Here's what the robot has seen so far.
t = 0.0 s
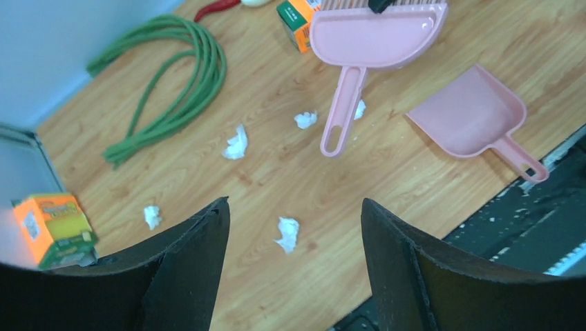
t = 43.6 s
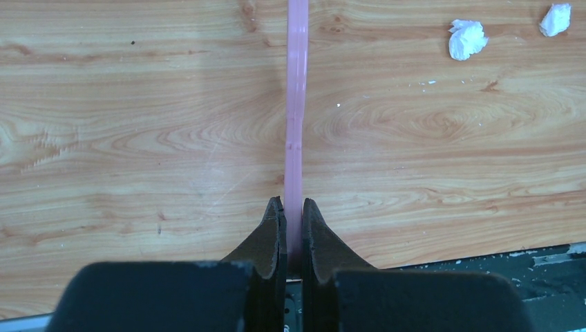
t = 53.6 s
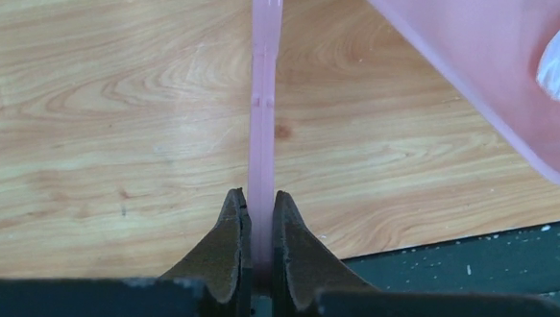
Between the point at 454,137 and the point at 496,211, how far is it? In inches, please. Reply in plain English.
distance from the point at 496,211 to the point at 454,137 is roughly 3.0 inches
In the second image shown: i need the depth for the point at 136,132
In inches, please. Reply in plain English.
In camera coordinates, the point at 136,132 has a depth of 11.6 inches.
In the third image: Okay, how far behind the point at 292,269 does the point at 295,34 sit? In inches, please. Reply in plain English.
Relative to the point at 292,269, the point at 295,34 is further back by 8.5 inches.
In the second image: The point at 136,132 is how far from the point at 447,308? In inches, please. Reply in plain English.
As the crow flies, the point at 447,308 to the point at 136,132 is 12.6 inches.
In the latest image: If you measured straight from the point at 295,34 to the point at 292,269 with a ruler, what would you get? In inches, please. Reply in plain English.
Straight-line distance, the point at 295,34 to the point at 292,269: 9.5 inches.
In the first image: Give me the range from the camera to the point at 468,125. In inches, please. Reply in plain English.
Measured from the camera, the point at 468,125 is 19.1 inches away.
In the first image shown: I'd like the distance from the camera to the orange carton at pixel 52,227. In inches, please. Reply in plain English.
Measured from the camera, the orange carton at pixel 52,227 is 20.8 inches away.
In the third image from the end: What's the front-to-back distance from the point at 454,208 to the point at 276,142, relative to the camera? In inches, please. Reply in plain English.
Behind the point at 454,208, at a greater camera distance, sits the point at 276,142, by 3.2 inches.
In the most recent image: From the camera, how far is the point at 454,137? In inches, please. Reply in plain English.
The distance between the camera and the point at 454,137 comes out to 12.8 inches.
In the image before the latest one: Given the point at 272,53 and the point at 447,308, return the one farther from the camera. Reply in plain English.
Checking the point at 272,53 against the point at 447,308, the farther from the camera turns out to be the point at 272,53.
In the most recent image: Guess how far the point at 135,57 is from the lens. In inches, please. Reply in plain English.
By my estimate, the point at 135,57 is 11.5 inches from the camera.
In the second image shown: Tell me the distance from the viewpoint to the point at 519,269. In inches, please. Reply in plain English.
The point at 519,269 is at a depth of 14.7 inches.
